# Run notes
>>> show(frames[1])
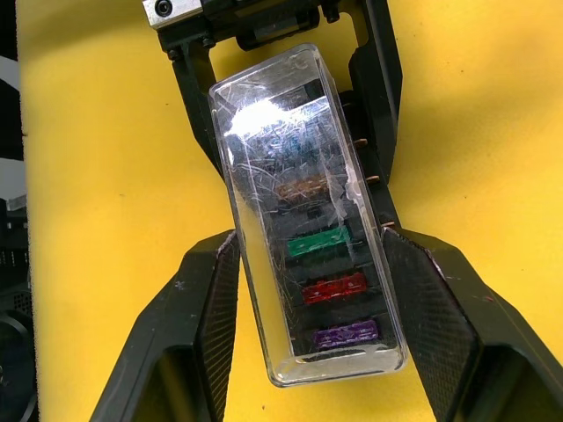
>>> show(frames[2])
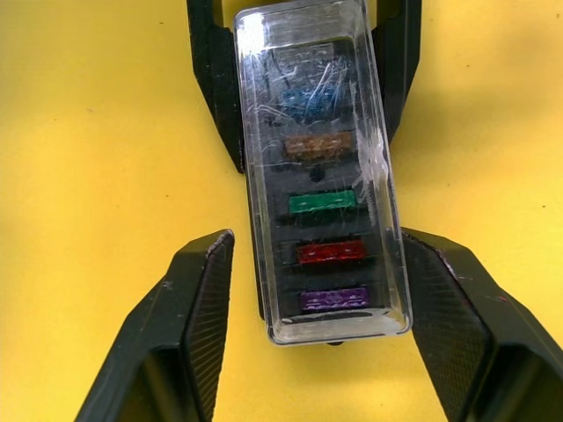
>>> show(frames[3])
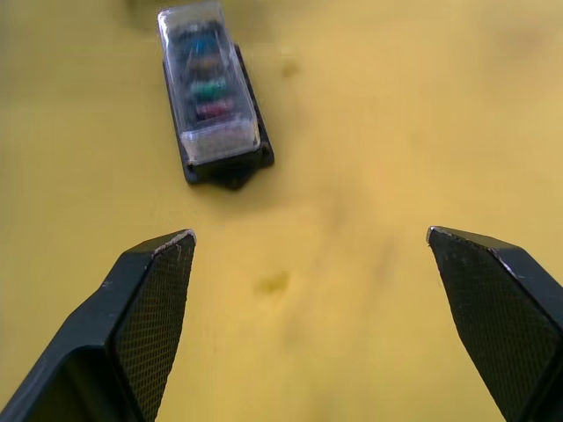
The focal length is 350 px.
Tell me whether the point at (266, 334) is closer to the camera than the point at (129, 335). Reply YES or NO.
NO
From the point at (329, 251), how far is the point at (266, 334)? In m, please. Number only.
0.05
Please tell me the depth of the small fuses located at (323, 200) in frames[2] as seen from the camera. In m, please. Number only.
0.10
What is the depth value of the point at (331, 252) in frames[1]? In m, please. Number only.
0.10
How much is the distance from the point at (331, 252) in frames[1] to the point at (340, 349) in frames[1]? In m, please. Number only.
0.03
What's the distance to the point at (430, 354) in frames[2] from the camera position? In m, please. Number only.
0.08
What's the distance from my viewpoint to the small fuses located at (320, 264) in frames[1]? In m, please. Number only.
0.10
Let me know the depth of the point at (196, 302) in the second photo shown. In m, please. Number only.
0.07
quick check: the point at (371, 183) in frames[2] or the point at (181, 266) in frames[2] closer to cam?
point at (181, 266) in frames[2]
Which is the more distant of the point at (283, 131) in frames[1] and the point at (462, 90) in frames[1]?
point at (462, 90) in frames[1]
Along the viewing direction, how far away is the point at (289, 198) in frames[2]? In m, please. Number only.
0.10
